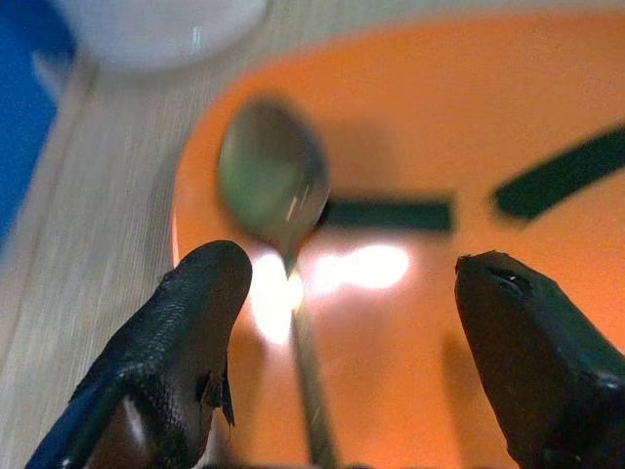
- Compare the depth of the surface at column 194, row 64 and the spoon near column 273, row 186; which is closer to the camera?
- The spoon near column 273, row 186.
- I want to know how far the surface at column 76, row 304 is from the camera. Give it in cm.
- About 16.4cm.
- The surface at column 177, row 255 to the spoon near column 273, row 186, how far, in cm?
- About 4.3cm.
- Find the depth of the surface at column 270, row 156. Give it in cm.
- About 15.4cm.
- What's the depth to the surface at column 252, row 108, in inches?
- About 6.6in.
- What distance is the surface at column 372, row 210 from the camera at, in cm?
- About 15.6cm.
